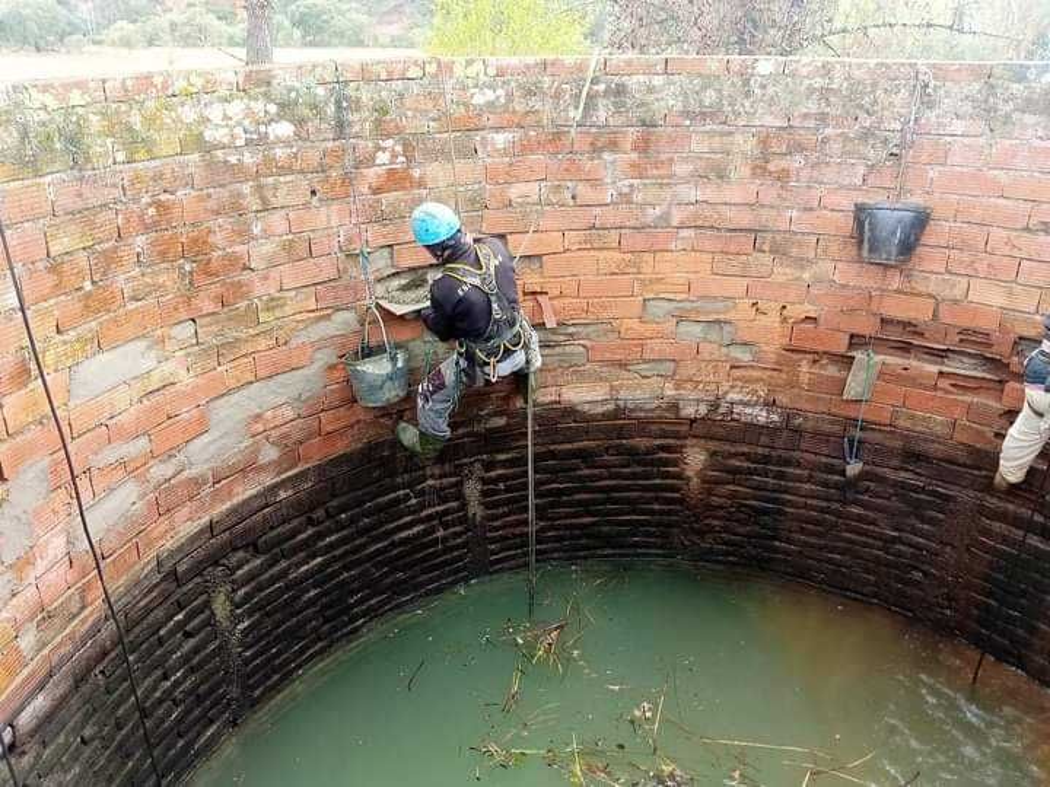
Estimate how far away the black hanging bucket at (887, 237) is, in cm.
389.3
